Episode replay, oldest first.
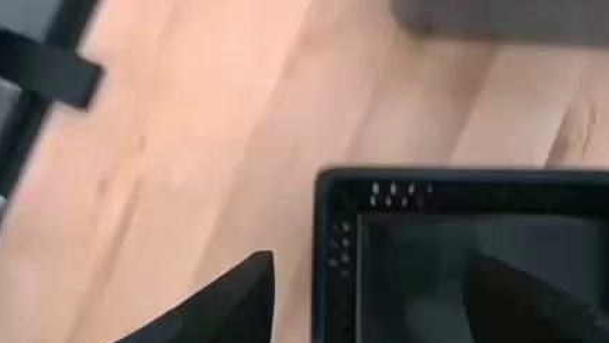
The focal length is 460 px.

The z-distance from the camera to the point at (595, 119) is 22 cm.
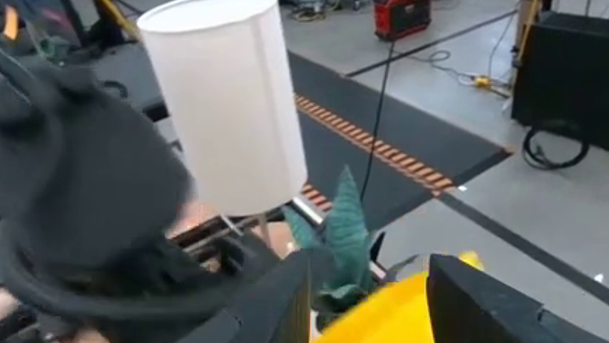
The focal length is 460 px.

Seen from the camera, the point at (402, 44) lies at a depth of 370 cm.
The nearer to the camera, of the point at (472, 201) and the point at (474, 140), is the point at (472, 201).
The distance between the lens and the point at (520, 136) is 242 cm.
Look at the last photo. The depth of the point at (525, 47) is 227 cm.
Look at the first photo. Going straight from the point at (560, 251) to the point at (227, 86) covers 18 cm.
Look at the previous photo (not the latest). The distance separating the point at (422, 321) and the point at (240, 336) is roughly 15 cm.
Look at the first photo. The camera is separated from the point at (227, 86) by 23 cm.
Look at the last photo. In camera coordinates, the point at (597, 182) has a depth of 202 cm.
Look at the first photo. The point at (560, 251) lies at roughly 21 cm from the camera.
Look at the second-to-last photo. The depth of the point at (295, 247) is 22 cm.
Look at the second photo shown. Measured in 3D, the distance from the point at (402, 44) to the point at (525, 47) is 152 cm.
